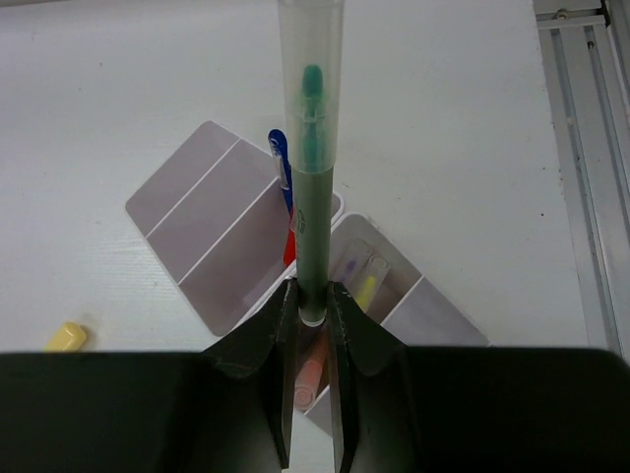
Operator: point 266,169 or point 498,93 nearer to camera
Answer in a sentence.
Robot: Of point 266,169 and point 498,93, nearest the camera position is point 266,169.
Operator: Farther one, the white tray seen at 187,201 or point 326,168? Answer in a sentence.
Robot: Between the white tray seen at 187,201 and point 326,168, the one lying at greater depth is the white tray seen at 187,201.
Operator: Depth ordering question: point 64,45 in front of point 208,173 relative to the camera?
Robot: No
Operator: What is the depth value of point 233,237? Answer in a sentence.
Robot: The distance between the lens and point 233,237 is 225 millimetres.
